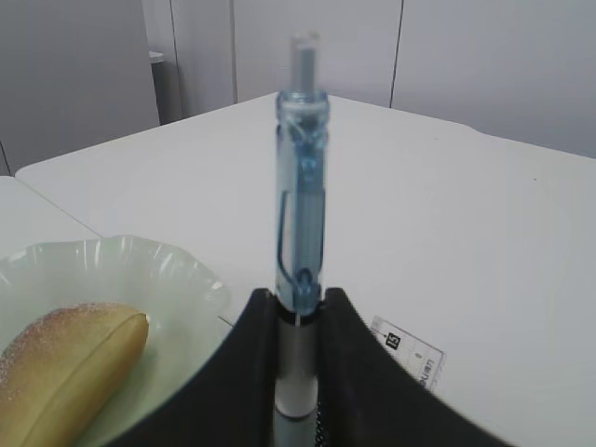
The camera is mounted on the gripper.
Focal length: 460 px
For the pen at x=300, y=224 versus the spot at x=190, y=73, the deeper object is the spot at x=190, y=73.
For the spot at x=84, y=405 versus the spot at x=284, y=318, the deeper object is the spot at x=84, y=405.
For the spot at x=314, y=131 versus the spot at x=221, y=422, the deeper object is the spot at x=314, y=131.
